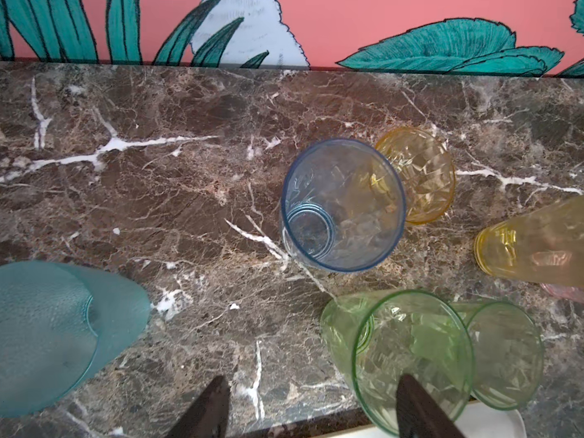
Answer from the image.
Which way is the teal tumbler at (42, 321), left or right of the gripper jaws? Answer: Left.
If the end effector travels 2.5 cm straight along where it's pointed, does it stop short of the teal tumbler at (42, 321)? Reply YES or NO. Answer: YES
